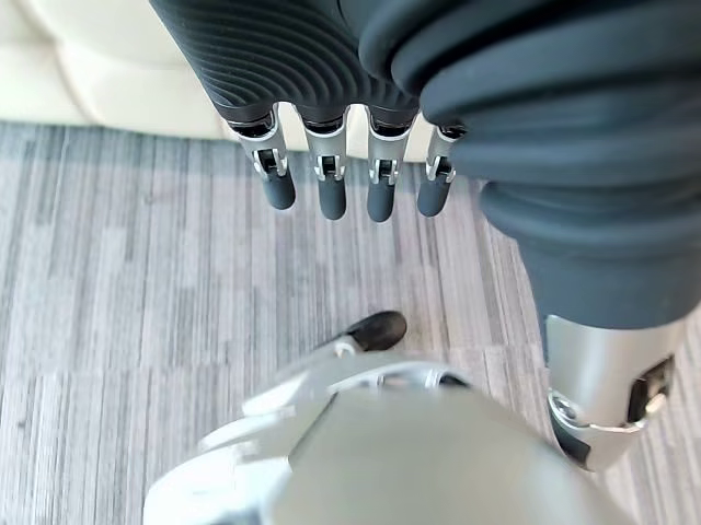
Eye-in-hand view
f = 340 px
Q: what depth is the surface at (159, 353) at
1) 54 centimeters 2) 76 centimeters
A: 1
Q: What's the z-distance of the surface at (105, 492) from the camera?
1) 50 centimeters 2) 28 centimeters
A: 1
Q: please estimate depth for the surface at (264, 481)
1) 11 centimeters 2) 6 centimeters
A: 1
